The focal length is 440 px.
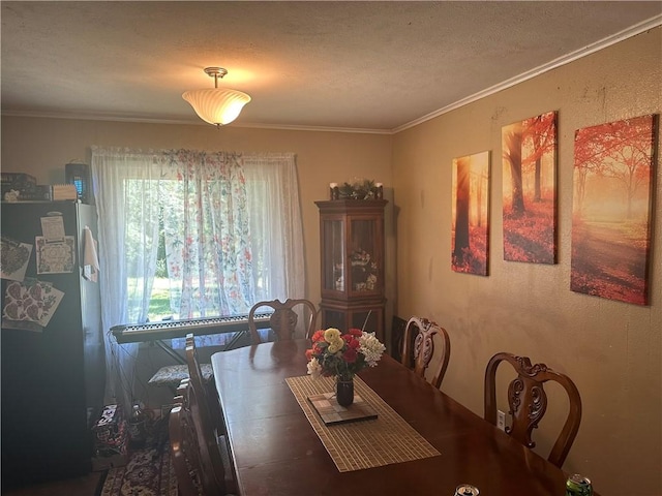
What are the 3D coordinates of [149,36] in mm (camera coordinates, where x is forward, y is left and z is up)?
(1914, 796, 927)

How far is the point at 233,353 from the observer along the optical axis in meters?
2.65

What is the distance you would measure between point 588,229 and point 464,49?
3.48 ft

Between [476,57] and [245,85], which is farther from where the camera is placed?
[245,85]

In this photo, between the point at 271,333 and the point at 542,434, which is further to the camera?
the point at 271,333

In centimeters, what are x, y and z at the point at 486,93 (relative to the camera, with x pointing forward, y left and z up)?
(283, -101, 100)

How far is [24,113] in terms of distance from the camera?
10.6 ft

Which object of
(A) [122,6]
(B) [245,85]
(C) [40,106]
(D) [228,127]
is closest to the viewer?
(A) [122,6]

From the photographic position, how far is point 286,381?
2168mm

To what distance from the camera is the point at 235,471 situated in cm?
139

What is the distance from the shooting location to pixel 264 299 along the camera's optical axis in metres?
3.84

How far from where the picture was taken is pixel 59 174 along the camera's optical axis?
3.34 meters

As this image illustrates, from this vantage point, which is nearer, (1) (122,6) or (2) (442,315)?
(1) (122,6)

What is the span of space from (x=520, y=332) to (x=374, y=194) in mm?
1705

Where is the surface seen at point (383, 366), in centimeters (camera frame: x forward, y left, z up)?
(239, -29, -65)

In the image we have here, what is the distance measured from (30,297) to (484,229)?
9.43 ft

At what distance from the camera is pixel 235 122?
145 inches

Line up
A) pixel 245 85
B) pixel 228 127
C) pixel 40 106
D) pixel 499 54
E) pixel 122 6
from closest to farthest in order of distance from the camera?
pixel 122 6
pixel 499 54
pixel 245 85
pixel 40 106
pixel 228 127

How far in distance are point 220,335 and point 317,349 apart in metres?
2.14

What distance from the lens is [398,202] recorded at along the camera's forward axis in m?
4.07

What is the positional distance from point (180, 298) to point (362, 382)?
79.8 inches

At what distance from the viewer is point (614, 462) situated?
6.68 ft

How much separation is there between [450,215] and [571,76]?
129 cm
